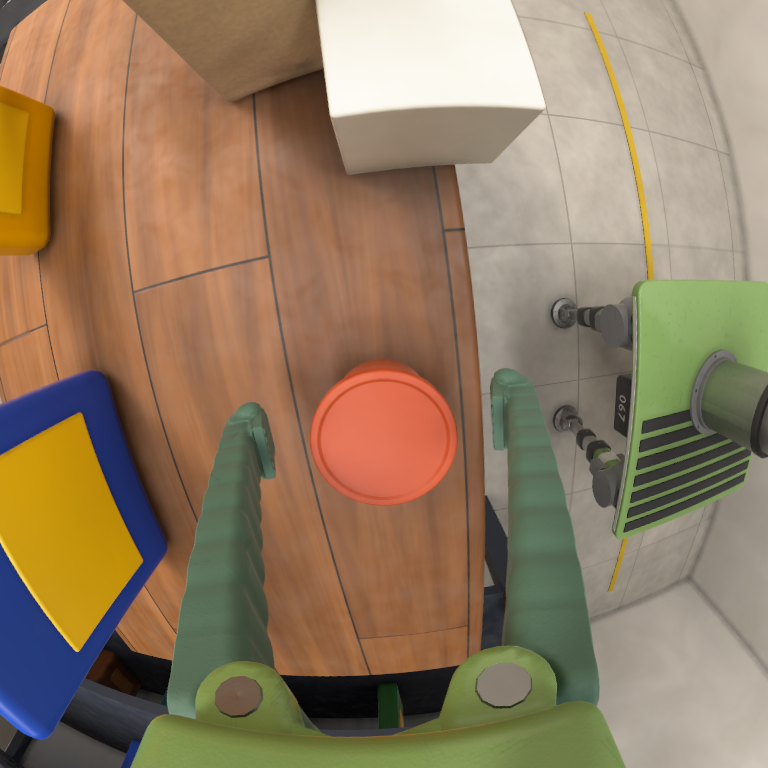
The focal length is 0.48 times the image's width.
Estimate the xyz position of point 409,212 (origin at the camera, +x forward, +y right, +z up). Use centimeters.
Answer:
(26.7, 2.0, 13.5)

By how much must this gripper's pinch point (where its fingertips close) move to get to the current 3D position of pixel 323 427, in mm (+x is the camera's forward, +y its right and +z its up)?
(-6, -35, -7)

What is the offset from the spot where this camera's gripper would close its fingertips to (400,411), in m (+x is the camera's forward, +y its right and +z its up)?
(-0.008, 0.013, 0.003)

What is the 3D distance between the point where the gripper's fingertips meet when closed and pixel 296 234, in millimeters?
158

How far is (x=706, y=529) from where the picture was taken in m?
1.35

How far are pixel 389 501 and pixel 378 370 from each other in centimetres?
9.0

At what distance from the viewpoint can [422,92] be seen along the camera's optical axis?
0.15 metres

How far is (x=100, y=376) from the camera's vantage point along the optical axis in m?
0.28

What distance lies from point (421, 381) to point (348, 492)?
0.293 ft

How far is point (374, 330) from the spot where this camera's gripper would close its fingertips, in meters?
0.09

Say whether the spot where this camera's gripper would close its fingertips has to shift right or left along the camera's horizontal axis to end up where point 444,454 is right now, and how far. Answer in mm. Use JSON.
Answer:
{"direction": "right", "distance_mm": 42}

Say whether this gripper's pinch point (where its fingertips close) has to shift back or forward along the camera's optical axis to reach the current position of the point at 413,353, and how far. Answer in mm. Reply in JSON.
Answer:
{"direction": "forward", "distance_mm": 63}

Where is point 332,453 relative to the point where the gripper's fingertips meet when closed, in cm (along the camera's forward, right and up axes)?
(-0.1, -3.0, -2.5)

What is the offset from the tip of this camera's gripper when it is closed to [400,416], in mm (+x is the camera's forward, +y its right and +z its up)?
(-7, 13, 0)

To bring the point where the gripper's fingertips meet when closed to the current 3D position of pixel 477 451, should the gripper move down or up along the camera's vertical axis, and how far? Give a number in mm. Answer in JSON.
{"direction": "down", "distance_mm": 41}

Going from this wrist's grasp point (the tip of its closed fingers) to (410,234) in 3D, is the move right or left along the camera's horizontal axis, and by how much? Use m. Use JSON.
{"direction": "right", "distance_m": 0.024}

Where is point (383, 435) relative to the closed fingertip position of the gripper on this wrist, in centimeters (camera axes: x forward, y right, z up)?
(-0.4, 0.3, -1.2)

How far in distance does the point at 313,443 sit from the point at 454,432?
0.09 m

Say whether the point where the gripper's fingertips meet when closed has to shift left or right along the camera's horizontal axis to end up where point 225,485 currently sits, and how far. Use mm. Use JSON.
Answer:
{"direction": "left", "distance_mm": 61}

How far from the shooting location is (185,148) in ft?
0.80
